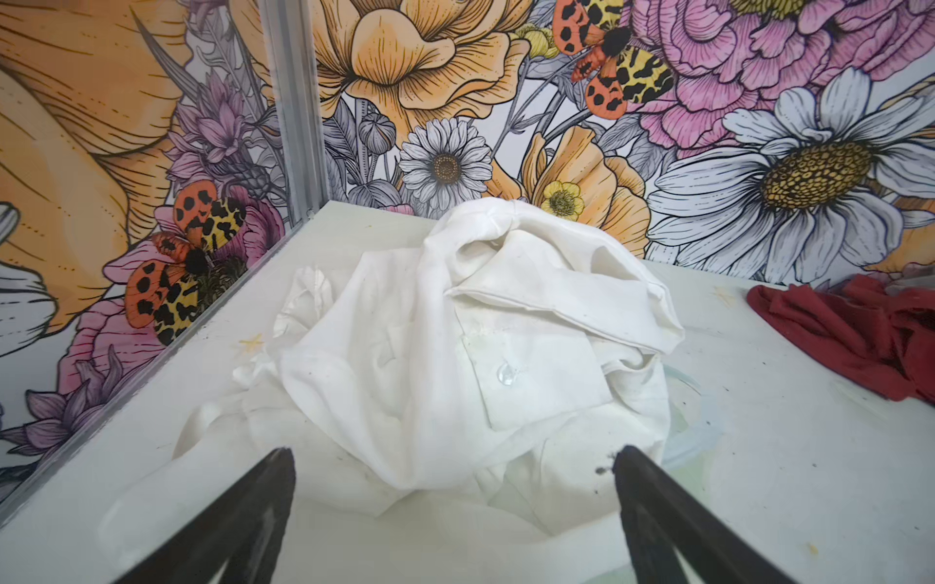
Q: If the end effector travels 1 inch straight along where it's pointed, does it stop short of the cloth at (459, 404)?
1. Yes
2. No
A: 1
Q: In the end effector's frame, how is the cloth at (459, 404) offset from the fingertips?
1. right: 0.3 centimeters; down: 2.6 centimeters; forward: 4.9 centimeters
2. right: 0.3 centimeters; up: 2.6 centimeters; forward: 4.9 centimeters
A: 1
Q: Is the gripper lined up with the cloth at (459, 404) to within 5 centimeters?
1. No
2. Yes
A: 2
